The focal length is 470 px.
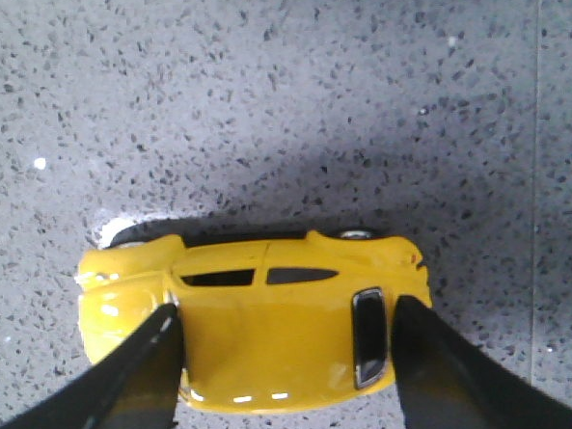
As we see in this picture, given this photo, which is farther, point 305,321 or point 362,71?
point 362,71

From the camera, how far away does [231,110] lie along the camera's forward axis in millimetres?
144

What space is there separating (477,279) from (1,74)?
16.1 centimetres

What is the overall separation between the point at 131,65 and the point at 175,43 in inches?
0.59

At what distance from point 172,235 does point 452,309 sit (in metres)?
0.091

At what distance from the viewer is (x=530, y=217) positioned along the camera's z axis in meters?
0.144

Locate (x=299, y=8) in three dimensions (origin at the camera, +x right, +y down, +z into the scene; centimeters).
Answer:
(0.4, -6.0, 13.7)

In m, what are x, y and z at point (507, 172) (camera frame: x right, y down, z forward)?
(0.066, -0.013, 0.142)

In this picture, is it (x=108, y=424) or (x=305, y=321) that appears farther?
(x=305, y=321)

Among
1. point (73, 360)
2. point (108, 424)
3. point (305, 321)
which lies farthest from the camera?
point (73, 360)

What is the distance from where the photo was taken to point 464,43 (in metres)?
0.136

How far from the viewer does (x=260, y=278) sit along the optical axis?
121 mm

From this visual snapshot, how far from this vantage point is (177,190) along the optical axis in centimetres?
15.0

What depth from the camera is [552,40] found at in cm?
13.5

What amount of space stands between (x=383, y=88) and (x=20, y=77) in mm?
111

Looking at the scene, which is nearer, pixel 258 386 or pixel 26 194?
pixel 258 386

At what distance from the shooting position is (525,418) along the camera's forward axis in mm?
67

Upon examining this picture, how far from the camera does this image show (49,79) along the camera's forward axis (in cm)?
14.6

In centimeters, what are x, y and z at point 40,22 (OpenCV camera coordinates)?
(-7.4, -5.8, 14.3)

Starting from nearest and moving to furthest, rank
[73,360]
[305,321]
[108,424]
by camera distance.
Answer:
[108,424]
[305,321]
[73,360]

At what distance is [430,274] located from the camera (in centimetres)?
15.0

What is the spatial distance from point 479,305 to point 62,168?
13.9 cm

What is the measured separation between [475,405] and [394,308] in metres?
0.044
